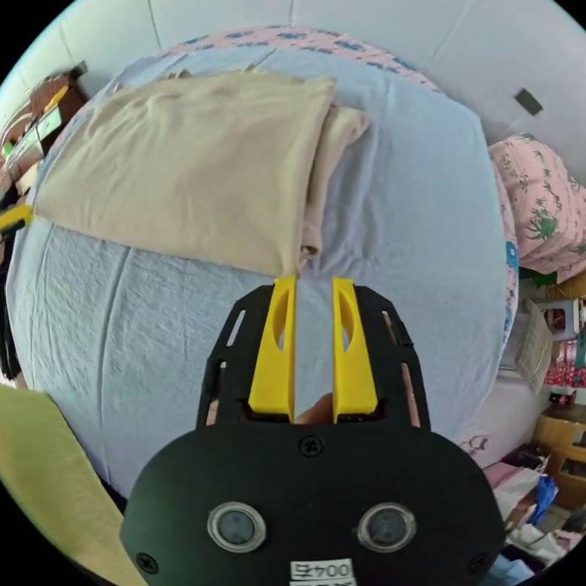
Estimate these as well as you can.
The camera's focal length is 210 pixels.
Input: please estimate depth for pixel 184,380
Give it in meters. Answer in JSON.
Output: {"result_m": 0.20}
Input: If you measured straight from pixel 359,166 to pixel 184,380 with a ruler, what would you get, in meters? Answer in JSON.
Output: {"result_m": 0.34}
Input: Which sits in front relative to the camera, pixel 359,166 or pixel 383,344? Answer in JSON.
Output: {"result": "pixel 383,344"}
